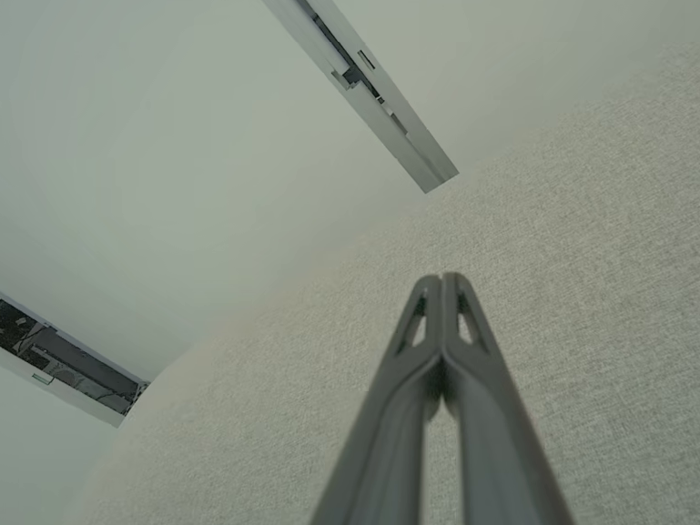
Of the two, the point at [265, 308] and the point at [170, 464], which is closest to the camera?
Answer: point at [170, 464]
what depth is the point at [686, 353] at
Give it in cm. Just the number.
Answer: 17.5
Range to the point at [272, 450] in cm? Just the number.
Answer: 34.8
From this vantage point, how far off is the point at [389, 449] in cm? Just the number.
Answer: 6.4
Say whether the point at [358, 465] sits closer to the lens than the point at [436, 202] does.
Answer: Yes
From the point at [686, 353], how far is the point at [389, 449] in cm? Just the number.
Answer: 17.9
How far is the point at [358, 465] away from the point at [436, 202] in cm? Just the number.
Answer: 41.3
